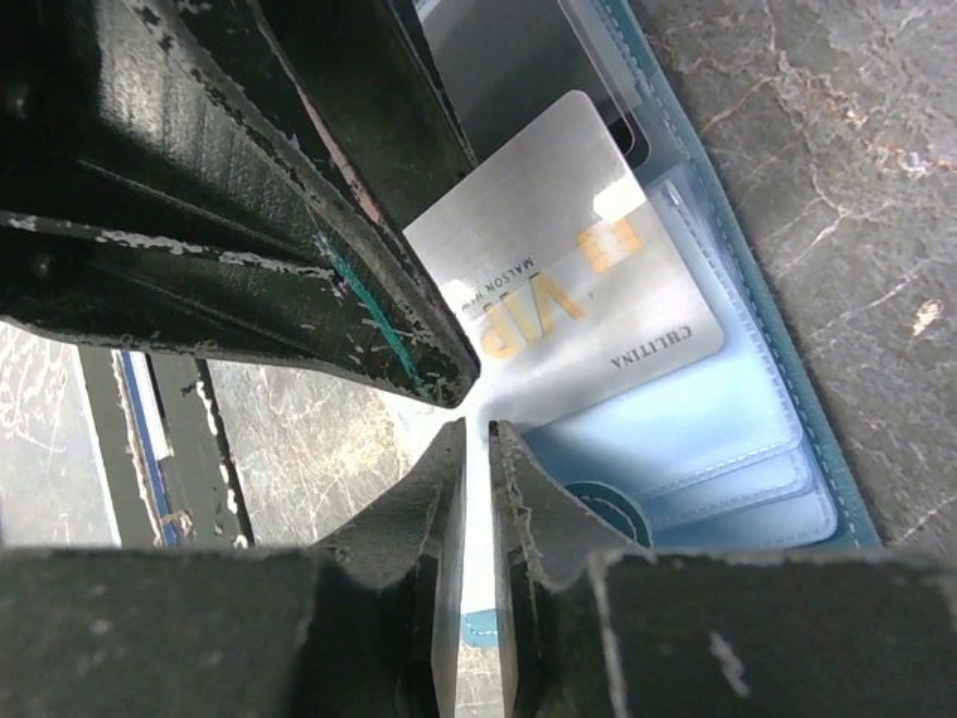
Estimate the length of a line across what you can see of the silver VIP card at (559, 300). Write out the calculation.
Actual span ≈ 5.5 cm
Opposite edges: (483, 163), (613, 396)
Apparent span = √((613 - 483)² + (396 - 163)²) = 267 px
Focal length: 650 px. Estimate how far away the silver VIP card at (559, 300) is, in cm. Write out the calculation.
Distance from the camera = focal length · actual span / apparent span = 650 · 5.5 / 267 = 13.4 cm
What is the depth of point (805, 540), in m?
0.112
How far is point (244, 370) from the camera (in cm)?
24.3
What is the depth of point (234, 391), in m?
0.250
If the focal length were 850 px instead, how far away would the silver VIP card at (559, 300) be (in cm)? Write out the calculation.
Distance from the camera = focal length · actual span / apparent span = 850 · 5.5 / 267 = 17.5 cm
